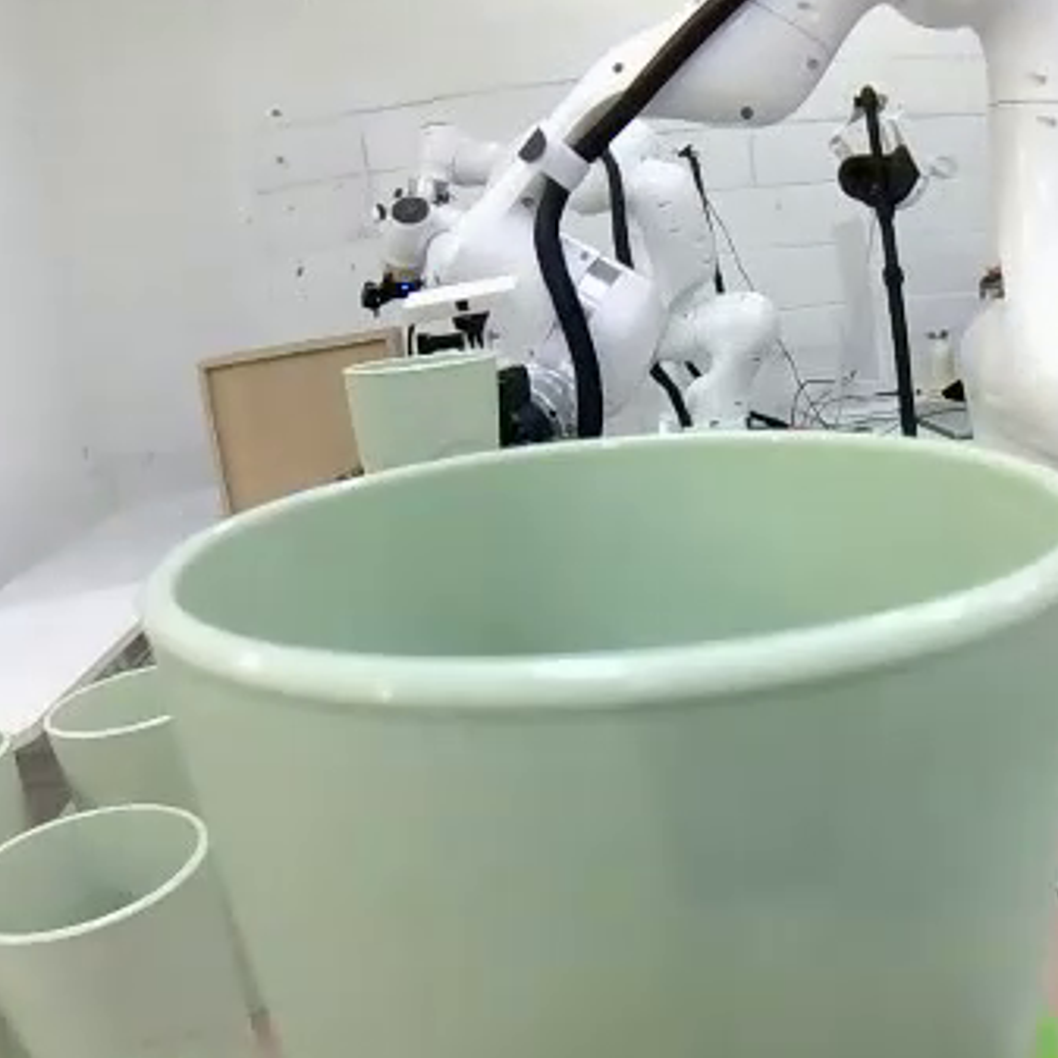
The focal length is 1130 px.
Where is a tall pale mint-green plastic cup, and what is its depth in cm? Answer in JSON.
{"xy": [635, 770], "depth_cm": 6.2}
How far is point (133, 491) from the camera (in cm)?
333.4
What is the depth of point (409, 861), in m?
0.07
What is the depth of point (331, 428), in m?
2.15
